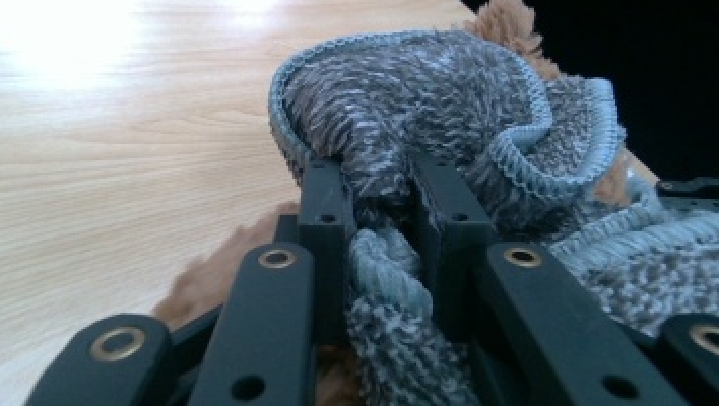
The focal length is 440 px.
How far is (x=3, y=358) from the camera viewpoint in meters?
0.143

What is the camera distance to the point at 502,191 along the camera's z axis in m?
0.117

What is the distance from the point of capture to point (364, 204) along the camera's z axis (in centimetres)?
10.5

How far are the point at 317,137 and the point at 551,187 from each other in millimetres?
61

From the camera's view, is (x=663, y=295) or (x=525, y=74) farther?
(x=525, y=74)

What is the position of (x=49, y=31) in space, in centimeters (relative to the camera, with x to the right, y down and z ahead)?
(-17.7, -9.8, 24.3)

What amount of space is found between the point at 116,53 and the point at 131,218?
12.0 cm

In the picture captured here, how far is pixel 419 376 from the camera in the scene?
0.260 ft

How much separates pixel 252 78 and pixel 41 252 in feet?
0.563

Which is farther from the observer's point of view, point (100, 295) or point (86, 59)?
point (86, 59)

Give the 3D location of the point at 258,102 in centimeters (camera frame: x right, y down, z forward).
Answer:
(-6.5, -6.5, 28.0)

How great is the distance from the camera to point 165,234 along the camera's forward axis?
196 mm

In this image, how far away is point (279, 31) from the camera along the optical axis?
0.345 meters

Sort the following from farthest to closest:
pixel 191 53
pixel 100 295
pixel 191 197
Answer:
pixel 191 53, pixel 191 197, pixel 100 295

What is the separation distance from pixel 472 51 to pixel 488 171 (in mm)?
52

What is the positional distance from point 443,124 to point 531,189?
0.030 metres

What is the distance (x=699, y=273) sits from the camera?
96 millimetres

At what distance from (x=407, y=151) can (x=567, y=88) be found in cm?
6.3

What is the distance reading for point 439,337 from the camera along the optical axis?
0.279ft

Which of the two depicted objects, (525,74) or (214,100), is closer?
(525,74)

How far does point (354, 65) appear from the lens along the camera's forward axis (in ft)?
0.421

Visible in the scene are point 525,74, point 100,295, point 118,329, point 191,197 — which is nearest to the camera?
point 118,329

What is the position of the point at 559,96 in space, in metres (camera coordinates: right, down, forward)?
(0.063, -0.034, 0.141)
